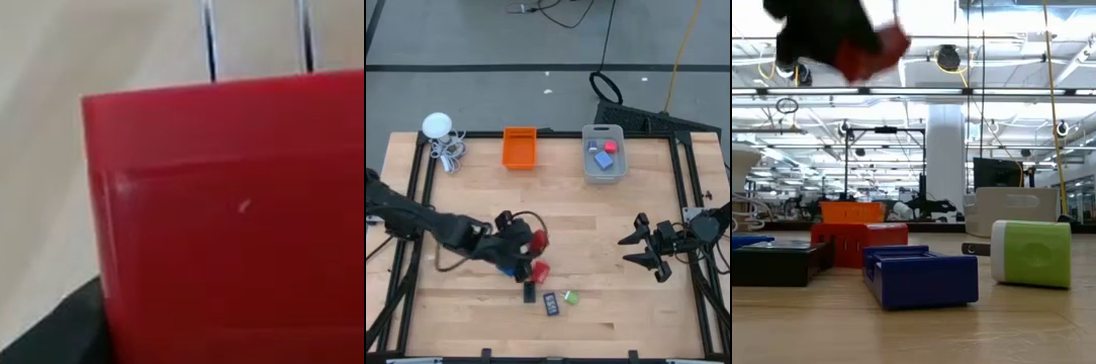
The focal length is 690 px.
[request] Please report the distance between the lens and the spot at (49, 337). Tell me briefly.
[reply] 8.3cm or so.
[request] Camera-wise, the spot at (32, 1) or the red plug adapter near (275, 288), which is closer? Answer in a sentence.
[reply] The red plug adapter near (275, 288) is in front.
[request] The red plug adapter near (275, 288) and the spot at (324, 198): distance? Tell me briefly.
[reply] ~1.2cm
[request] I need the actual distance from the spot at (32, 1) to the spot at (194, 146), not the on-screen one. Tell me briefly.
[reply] Best guess: 29.0cm.
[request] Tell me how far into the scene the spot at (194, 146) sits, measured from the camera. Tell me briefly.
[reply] Close to 8.3cm.
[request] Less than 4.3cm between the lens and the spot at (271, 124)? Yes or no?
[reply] no
